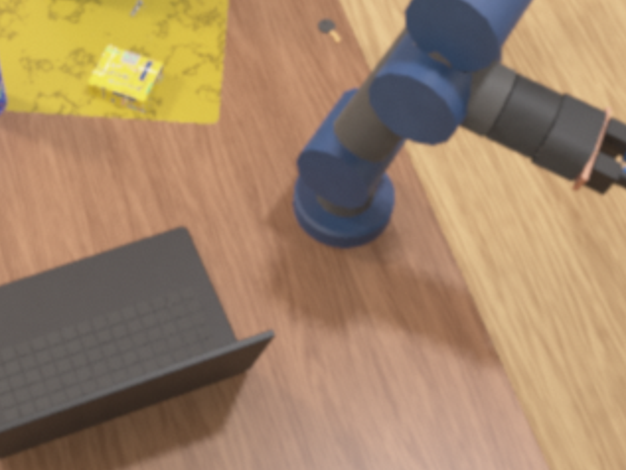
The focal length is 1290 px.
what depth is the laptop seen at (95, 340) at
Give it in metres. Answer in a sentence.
Along the camera's viewing axis, the laptop seen at (95, 340) is 1.52 m out.

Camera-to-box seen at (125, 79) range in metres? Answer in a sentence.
Seen from the camera, the box seen at (125, 79) lies at a depth of 1.71 m.

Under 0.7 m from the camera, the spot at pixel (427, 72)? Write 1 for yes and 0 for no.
0

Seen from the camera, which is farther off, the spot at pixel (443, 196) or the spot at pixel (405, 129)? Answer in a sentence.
Of the two, the spot at pixel (443, 196) and the spot at pixel (405, 129), the farther is the spot at pixel (443, 196).

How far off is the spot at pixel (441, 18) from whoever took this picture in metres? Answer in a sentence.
From the lens, the spot at pixel (441, 18) is about 1.22 m away.

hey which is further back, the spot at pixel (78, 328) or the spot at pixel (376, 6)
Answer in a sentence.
Of the spot at pixel (78, 328) and the spot at pixel (376, 6), the camera is farther from the spot at pixel (376, 6).

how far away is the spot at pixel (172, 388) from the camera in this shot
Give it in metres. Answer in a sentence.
The picture puts the spot at pixel (172, 388) at a depth of 1.43 m.

